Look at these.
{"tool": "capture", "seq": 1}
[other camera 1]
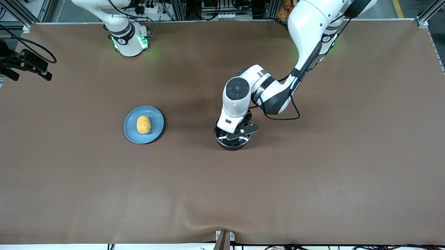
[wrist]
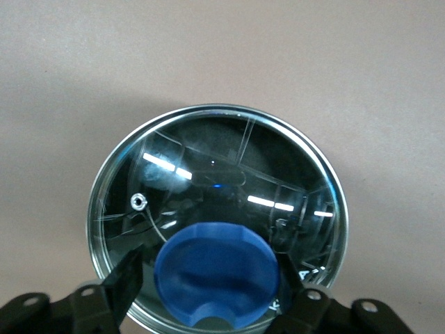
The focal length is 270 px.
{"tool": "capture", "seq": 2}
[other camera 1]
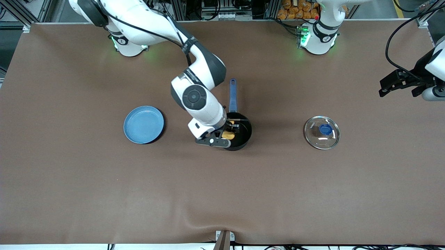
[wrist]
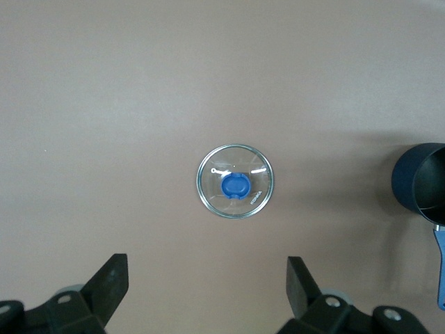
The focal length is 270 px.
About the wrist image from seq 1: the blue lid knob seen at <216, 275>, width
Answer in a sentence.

For the blue lid knob seen at <216, 275>, the width is 6.1 centimetres.

